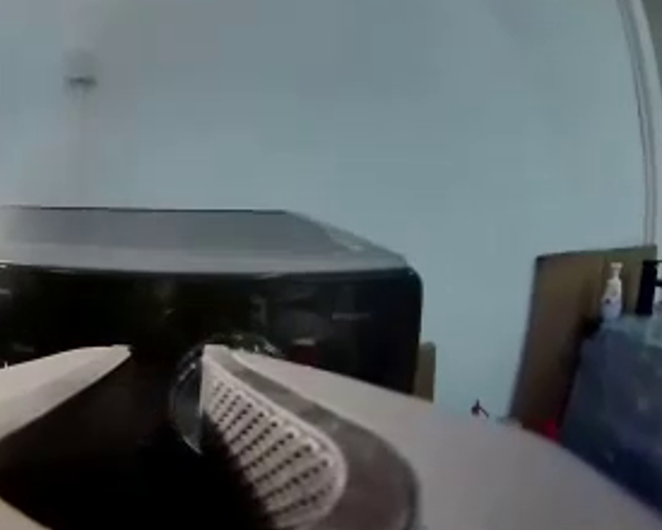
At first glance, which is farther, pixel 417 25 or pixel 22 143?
pixel 417 25

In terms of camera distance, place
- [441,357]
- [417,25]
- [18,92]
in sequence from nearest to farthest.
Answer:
[18,92]
[417,25]
[441,357]

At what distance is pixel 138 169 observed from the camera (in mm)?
828

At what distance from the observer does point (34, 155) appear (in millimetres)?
735

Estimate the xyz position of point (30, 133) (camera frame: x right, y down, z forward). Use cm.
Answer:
(-80.2, -33.6, 71.7)

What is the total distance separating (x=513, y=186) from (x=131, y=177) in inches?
43.43

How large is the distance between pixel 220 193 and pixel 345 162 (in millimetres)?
341

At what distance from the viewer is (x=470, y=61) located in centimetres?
101.7

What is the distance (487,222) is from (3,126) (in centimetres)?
144.2

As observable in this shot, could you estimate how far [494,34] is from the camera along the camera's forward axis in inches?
40.43

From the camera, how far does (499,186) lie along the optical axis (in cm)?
111.3

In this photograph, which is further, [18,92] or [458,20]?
[458,20]

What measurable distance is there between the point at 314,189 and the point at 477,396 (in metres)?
0.852

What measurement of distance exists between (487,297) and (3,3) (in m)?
1.734

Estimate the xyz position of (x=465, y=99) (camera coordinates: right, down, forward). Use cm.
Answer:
(41.2, -44.4, 103.3)

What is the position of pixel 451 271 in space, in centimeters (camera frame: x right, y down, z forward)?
(34.3, 2.3, 111.9)

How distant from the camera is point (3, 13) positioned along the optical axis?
60.0cm

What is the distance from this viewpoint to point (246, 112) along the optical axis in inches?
34.40

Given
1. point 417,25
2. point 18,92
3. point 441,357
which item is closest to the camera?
point 18,92

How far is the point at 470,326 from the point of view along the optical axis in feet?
3.865

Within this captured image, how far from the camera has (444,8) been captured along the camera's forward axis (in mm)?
967

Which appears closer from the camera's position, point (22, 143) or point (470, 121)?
point (22, 143)

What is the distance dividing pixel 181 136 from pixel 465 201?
0.811 meters
